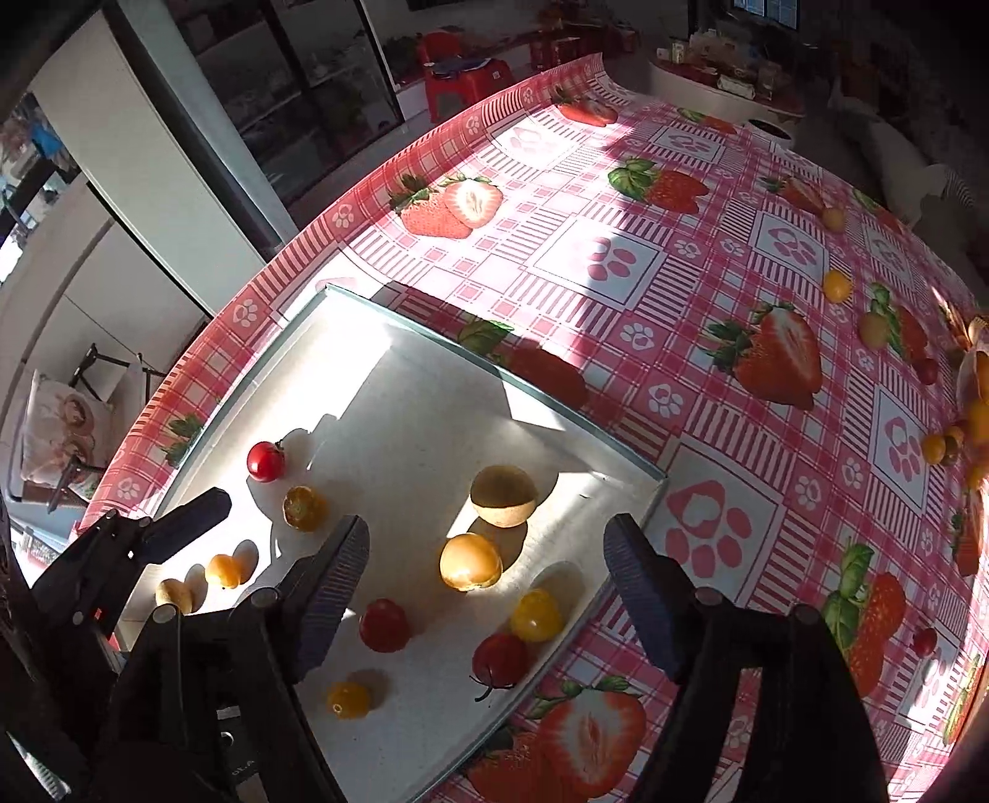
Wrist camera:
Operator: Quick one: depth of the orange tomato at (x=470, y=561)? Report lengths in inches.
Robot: 5.5 in.
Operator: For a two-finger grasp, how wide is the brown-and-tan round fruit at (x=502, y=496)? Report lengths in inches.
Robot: 1.1 in.
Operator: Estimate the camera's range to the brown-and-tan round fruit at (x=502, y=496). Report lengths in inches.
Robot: 6.0 in.
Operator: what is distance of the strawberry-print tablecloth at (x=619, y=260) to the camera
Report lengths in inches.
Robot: 8.7 in.
